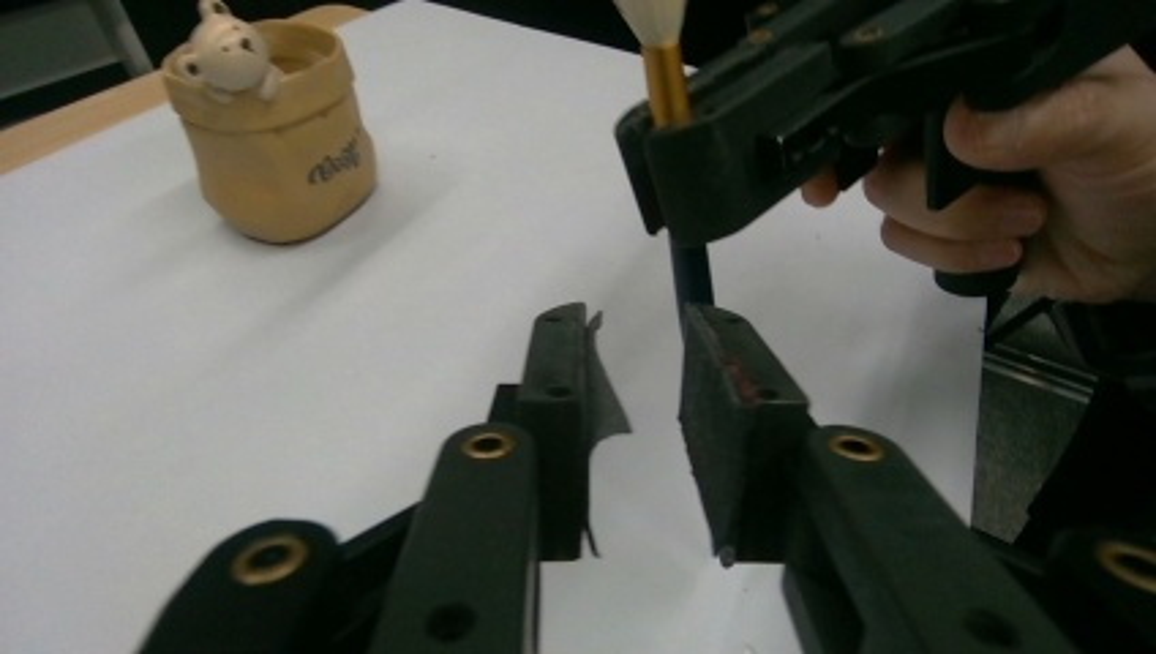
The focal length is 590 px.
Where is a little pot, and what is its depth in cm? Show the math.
Position in the image: (279, 129)
Endpoints: (190, 143), (354, 83)
Size in the image = √((354 - 190)² + (143 - 83)²) = 175 px
Physical size ≈ 7.7 cm
Depth = focal length × physical size / size in the image = 590 × 7.7 / 175 = 26.0 cm
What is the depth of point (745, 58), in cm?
13.9
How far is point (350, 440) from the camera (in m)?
0.221
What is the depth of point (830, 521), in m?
0.065
